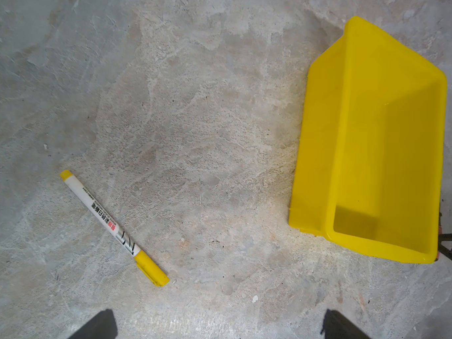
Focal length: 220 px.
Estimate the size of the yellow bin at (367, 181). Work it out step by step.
Physical span ≈ 24.8 cm
Opposite edges: (360, 252), (390, 36)
Span in pixels = √((390 − 360)² + (252 − 36)²) = 218 px
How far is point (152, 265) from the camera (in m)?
0.223
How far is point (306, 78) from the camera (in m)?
0.317
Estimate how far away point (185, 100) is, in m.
0.255
